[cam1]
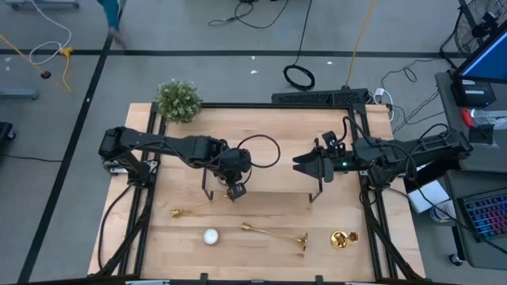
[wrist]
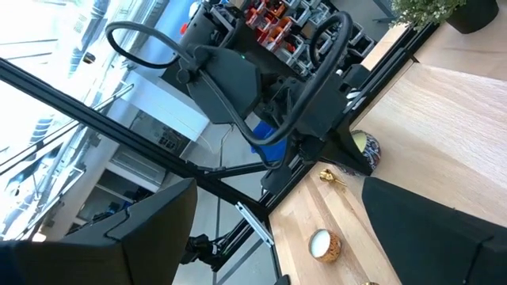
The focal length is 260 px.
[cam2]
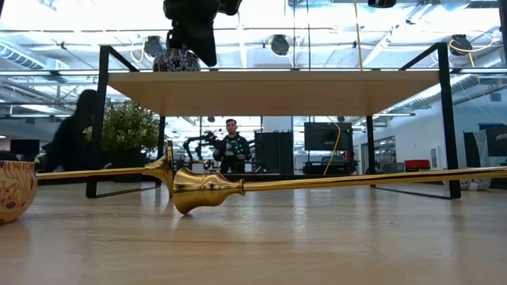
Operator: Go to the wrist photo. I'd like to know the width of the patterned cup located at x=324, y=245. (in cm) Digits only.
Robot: 6.3
